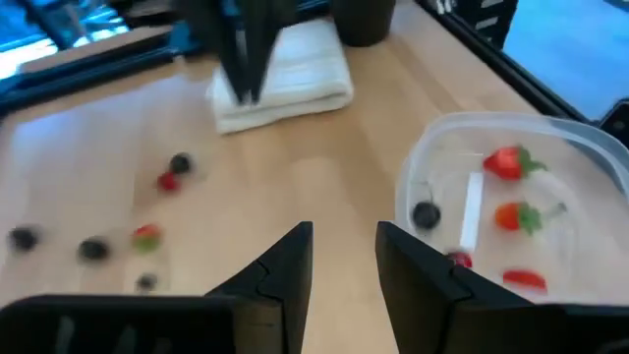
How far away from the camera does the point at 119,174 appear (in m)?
0.394

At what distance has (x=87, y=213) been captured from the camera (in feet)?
1.195

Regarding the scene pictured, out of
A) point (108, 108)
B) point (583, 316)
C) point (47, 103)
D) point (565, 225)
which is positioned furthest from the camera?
point (47, 103)

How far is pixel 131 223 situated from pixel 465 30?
1.631 feet

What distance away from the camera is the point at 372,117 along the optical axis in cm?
38.1

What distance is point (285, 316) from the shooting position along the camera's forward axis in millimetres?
62

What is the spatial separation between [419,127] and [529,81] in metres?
0.147

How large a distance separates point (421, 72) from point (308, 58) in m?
0.149

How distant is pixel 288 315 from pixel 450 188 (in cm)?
27.4

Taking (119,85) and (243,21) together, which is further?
(119,85)

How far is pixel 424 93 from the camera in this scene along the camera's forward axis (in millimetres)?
391

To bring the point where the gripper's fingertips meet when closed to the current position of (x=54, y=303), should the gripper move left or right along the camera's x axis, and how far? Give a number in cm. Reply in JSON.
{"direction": "left", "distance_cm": 4.1}

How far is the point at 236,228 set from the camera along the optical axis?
320 mm

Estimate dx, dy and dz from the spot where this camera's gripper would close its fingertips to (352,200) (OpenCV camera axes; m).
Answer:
(0.025, 0.000, 0.209)

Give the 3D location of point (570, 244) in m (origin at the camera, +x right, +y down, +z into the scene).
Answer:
(0.206, 0.052, 0.256)

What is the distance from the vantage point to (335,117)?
391 millimetres

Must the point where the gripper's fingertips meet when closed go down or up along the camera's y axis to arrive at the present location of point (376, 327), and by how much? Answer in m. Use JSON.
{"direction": "down", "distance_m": 0.096}

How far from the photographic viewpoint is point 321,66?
39.3cm

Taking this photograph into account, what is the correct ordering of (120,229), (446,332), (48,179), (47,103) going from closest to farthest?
(446,332) → (120,229) → (48,179) → (47,103)

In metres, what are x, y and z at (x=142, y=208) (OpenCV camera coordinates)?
(-0.197, 0.032, 0.355)

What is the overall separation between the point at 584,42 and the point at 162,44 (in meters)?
1.825

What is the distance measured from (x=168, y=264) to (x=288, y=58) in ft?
0.928

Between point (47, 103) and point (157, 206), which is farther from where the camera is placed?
point (47, 103)

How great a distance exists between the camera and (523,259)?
0.255 meters

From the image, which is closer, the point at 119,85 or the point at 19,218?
the point at 19,218

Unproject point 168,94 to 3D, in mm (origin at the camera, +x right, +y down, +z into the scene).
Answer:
(-225, -129, 478)

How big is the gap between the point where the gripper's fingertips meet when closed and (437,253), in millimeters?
35
